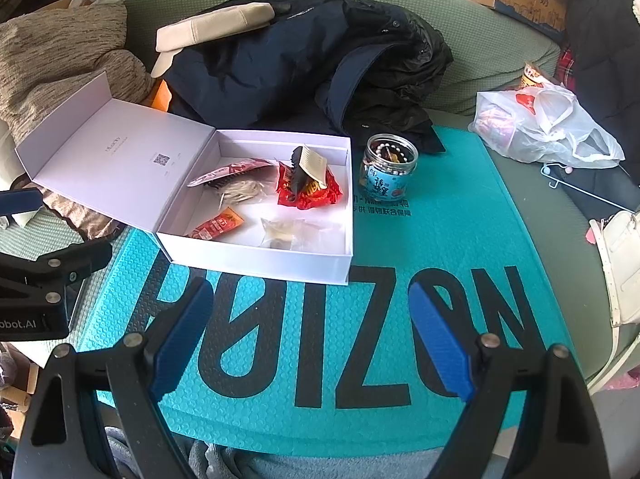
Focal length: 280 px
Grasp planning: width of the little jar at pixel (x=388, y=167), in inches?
2.8 inches.
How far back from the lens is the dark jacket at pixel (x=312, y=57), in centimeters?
39.2 centimeters.
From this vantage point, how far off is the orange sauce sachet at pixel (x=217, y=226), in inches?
14.2 inches.
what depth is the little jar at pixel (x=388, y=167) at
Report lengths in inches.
14.6 inches.
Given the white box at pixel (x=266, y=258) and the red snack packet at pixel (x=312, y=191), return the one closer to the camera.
The white box.
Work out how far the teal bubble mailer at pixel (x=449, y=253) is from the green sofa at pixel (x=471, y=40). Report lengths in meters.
0.592 meters.
